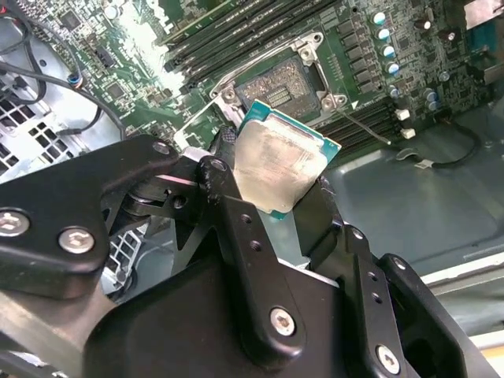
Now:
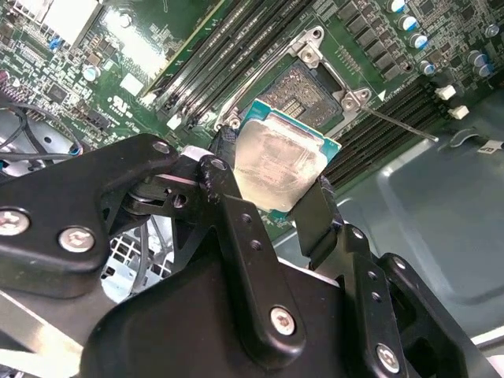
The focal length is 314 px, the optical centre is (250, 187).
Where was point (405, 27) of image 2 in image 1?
[385, 54]
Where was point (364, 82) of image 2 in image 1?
[343, 89]
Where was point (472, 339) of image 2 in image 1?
hidden
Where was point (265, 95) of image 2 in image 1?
[262, 77]
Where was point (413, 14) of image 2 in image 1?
[392, 45]
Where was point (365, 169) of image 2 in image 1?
hidden
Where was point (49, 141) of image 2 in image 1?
[43, 64]
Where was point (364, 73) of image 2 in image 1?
[345, 82]
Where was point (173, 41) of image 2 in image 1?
[196, 6]
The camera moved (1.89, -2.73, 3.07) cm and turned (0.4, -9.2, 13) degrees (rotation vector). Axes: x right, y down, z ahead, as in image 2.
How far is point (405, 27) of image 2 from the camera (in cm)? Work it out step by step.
Same point in image 1: (385, 54)
Lens distortion: small
With the camera's turn undone = (385, 54) rotated by (-0.4, 9.2, -13) degrees = (411, 11)
Disparity in y = 11 - 27 = -16 px
Pixels from centre = 11 - 187 = -176 px
Depth = (focal length × move down - pixels from centre × move ahead) / disparity = (314 × (-2.73) - (-176) × 3.07) / (-16) = (-857.22 - (-540.32)) / (-16) = -316.9 / (-16) = 19.8 cm
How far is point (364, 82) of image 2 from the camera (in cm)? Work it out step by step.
Same point in image 1: (343, 89)
Lens distortion: small
With the camera's turn undone = (343, 89) rotated by (-0.4, 9.2, -13) degrees = (374, 61)
Disparity in y = 61 - 82 = -21 px
Pixels from centre = 61 - 187 = -126 px
Depth = (focal length × move down - pixels from centre × move ahead) / disparity = (314 × (-2.73) - (-126) × 3.07) / (-21) = (-857.22 - (-386.82)) / (-21) = -470.4 / (-21) = 22.4 cm
